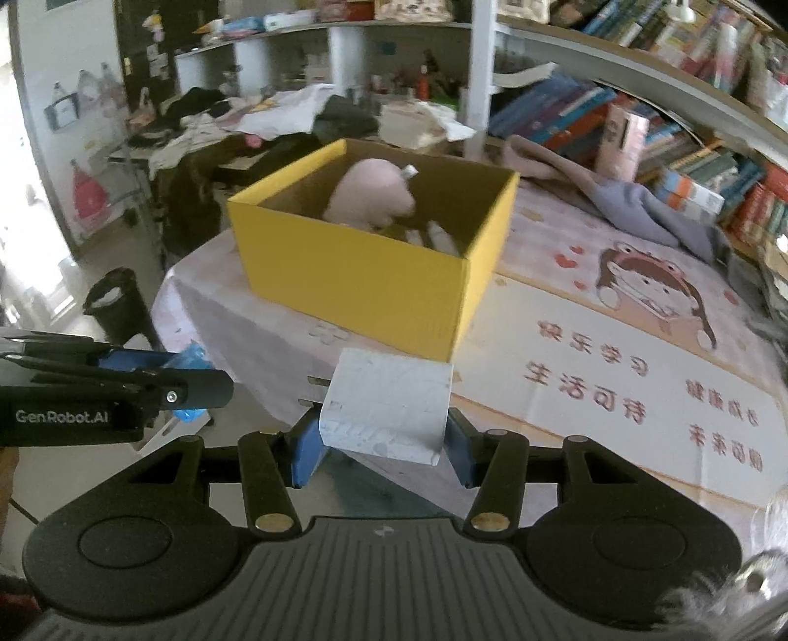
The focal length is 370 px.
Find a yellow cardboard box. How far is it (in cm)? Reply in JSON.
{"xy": [400, 295], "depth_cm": 29.4}
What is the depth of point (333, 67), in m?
0.782
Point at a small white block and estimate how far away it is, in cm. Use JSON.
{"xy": [384, 406], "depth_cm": 13.2}
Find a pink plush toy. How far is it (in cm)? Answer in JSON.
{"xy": [370, 194], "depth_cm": 38.1}
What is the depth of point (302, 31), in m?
0.939
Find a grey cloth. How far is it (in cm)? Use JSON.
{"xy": [630, 208], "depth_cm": 50.3}
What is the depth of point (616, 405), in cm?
29.3
